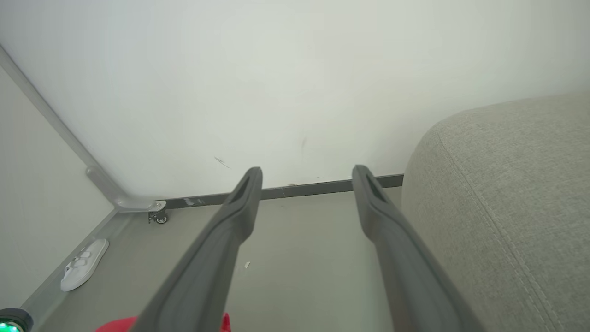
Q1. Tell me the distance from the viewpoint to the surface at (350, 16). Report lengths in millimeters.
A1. 421 millimeters

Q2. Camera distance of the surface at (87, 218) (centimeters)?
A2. 70.8 centimeters

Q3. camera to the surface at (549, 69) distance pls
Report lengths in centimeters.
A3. 41.9 centimeters

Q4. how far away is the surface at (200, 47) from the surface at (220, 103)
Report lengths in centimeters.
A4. 13.1 centimeters

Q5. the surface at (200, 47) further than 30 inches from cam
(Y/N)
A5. N

